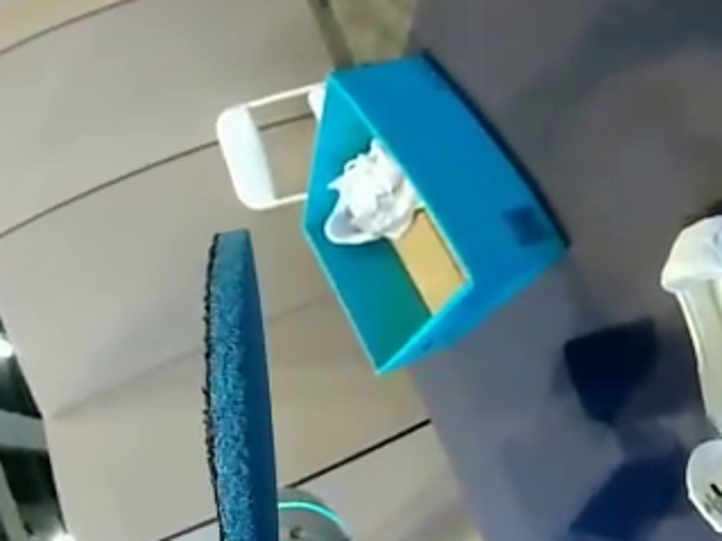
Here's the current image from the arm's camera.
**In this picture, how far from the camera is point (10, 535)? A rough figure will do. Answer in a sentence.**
It's roughly 381 cm from the lens.

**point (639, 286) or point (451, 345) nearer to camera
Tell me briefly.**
Closer: point (639, 286)

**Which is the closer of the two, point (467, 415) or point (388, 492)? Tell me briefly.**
Point (467, 415).

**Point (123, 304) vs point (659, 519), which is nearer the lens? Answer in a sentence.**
The nearer one is point (659, 519).

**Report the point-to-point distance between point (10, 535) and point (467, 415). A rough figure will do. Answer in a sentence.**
My estimate is 586 cm.

